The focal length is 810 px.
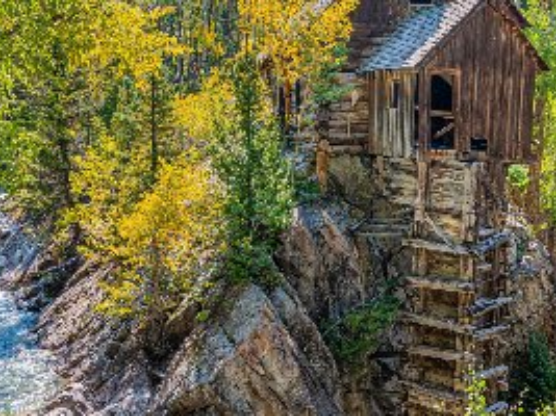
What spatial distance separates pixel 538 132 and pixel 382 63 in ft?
37.2

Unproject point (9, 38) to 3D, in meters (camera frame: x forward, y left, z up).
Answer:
(13.61, 4.54, 2.87)

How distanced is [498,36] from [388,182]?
5.61 metres

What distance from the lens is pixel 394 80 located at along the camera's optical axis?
25.0 meters

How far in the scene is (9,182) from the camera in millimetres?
13908

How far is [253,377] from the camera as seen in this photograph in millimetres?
18921

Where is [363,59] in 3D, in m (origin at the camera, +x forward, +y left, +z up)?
(26.75, -2.83, 4.94)

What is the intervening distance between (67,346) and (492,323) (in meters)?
12.8

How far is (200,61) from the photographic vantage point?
6134cm

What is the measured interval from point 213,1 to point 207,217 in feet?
141

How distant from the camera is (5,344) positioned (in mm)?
25364

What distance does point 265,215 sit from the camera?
20.6 meters

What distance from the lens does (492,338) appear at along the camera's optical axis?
77.6ft

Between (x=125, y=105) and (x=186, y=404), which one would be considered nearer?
(x=186, y=404)

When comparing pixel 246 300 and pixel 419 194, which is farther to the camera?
pixel 419 194

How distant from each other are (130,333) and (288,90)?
31.6 ft

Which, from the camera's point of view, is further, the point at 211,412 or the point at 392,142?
the point at 392,142

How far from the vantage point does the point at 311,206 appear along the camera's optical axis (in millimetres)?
24236

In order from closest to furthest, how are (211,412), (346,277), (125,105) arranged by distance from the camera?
(211,412) < (346,277) < (125,105)

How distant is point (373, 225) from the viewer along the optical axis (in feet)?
80.9

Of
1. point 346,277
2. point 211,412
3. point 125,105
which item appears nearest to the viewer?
point 211,412

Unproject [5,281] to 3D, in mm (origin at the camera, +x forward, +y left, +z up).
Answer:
(31470, 10652, -2886)

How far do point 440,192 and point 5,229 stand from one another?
2332 cm
